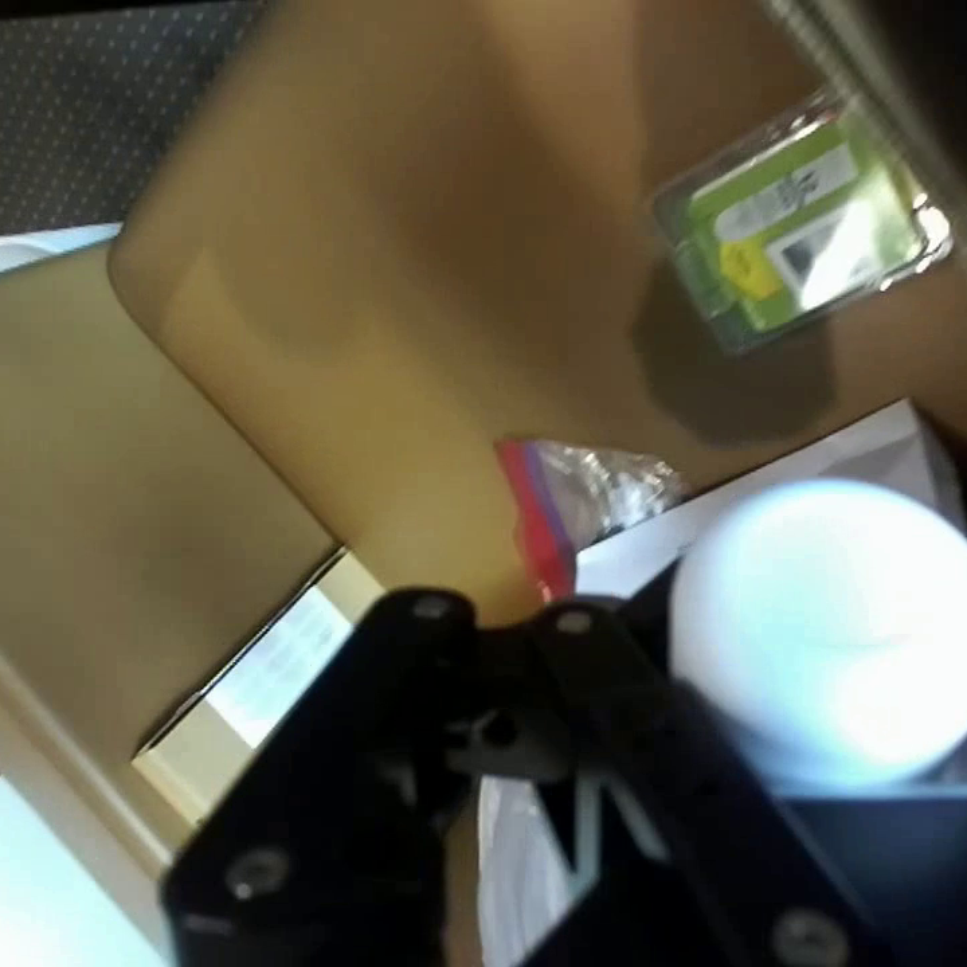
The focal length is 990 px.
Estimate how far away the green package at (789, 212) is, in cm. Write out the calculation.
True size ≈ 9.4 cm
Opposite edges: (744, 137), (842, 300)
Apparent size = √((842 − 744)² + (300 − 137)²) = 190 px
Distance = focal length × true size ÷ apparent size = 990 × 9.4 ÷ 190 = 49.0 cm
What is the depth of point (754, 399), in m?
0.557
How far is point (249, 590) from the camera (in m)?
0.754
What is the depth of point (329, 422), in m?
0.712
